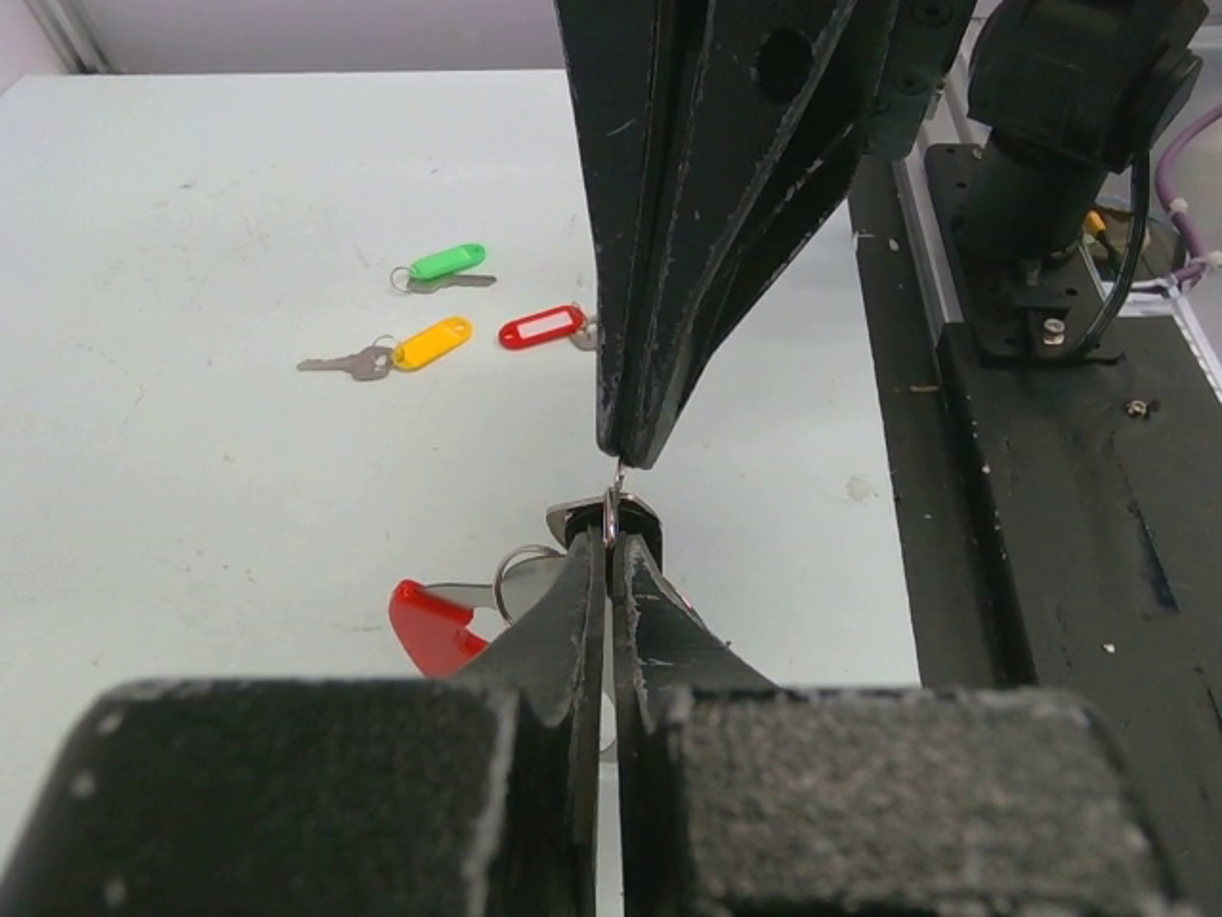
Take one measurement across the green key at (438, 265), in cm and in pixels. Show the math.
Actual size: about 4.8 cm
Edge pixels: (411, 275), (485, 249)
Size in the image = sqrt((485 - 411)^2 + (275 - 249)^2) = 78 px
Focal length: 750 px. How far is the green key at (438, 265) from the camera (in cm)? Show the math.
Depth = focal length * actual size / size in the image = 750 * 4.8 / 78 = 46.2 cm
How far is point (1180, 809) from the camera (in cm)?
25.2
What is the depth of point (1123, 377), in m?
0.368
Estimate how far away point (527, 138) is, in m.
0.549
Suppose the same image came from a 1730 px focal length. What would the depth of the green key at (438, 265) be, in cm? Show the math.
Depth = focal length * actual size / size in the image = 1730 * 4.8 / 78 = 106.5 cm
